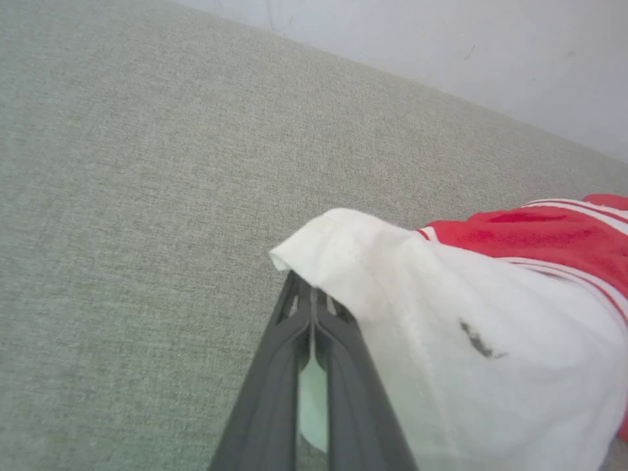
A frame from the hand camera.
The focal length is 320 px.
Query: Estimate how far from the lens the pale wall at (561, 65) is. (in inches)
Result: 16.0 inches
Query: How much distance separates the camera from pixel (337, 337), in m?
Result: 0.072 metres
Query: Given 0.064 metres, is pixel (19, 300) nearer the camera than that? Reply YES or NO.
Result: NO
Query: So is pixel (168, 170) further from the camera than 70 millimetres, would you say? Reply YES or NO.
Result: YES
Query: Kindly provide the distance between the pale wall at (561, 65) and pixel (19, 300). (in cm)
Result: 58.0 centimetres
